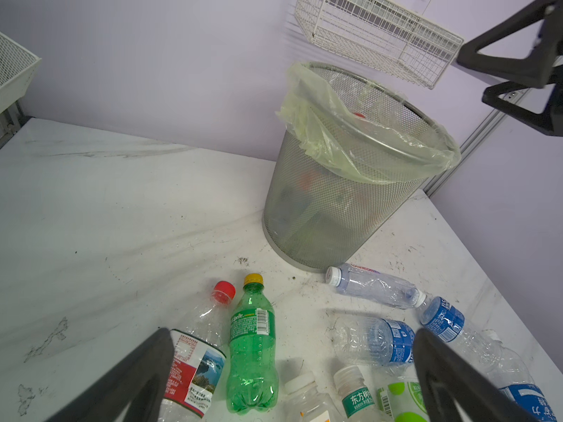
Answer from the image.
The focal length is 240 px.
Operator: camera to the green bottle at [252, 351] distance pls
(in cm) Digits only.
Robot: 29.8
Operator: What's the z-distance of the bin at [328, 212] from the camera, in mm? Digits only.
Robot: 354
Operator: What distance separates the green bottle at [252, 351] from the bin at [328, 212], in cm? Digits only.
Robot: 20.1
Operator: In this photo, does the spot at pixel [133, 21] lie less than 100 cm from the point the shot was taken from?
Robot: yes
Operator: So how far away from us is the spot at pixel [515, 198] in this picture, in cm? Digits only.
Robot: 65.3
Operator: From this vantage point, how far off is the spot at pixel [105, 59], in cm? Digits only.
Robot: 48.1
